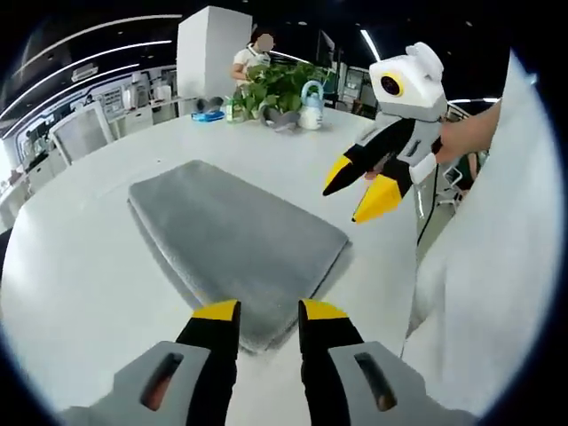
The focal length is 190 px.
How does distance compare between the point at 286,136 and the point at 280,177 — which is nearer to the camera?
the point at 280,177

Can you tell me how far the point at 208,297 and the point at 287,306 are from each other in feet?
0.244

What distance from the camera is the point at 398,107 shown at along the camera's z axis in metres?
0.142

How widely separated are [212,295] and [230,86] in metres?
3.738

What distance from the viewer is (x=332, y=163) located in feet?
1.460

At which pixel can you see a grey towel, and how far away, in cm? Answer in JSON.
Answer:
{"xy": [235, 240], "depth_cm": 21.6}

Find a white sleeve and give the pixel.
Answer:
(497, 266)

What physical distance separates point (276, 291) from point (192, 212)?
6.13 inches

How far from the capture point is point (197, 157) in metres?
0.422

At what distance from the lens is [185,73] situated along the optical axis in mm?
2529

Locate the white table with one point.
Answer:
[80, 275]

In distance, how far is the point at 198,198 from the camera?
268 mm

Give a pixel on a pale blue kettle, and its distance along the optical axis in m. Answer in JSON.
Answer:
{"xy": [311, 106], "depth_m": 0.634}

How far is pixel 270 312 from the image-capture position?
6.11 inches

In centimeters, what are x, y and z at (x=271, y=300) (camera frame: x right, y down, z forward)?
(-0.6, 8.0, 16.5)

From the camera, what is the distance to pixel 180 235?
20.5 centimetres

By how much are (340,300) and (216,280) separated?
5.06 inches

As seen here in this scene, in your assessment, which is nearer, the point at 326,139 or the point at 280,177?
the point at 280,177

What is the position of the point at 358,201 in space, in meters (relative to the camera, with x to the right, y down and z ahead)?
(0.146, -0.026, 0.320)

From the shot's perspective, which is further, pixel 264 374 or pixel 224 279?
pixel 224 279

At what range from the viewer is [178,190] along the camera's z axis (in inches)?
10.96
